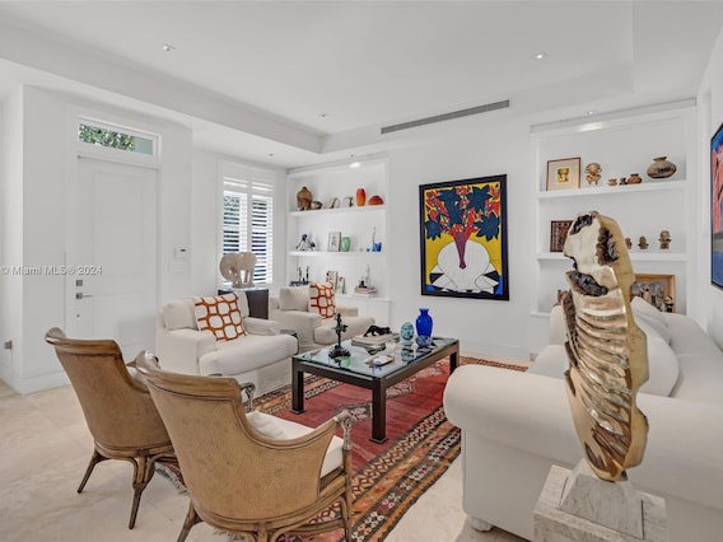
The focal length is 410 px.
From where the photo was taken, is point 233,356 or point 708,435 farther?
point 233,356

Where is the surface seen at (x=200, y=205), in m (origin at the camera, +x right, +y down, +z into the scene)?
(-2.28, -0.93, 5.69)

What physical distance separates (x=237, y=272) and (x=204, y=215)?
3.26 feet

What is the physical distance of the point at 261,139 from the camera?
16.8 ft

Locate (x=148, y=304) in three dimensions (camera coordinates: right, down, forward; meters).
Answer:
(-2.44, 0.39, 4.57)

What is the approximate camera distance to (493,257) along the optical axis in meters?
5.11

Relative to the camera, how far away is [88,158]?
4005 millimetres

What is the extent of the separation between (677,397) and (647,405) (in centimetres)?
35

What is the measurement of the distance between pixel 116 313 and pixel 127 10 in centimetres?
290

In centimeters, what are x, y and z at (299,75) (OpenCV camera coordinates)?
(-60, -188, 389)

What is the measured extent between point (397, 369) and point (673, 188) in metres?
3.38

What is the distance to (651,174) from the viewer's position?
4.14 m

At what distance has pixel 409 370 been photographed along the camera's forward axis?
9.99 feet

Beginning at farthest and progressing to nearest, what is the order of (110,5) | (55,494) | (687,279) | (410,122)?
(410,122), (687,279), (110,5), (55,494)

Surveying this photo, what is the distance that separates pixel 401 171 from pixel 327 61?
243cm

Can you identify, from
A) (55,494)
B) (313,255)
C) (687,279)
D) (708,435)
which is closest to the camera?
(708,435)

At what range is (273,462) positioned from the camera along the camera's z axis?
1.45m

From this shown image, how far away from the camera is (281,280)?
6.96m

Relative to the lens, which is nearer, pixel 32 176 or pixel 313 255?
pixel 32 176

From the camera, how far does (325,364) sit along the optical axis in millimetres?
3076

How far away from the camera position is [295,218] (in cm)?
711

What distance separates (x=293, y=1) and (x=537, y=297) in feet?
12.9
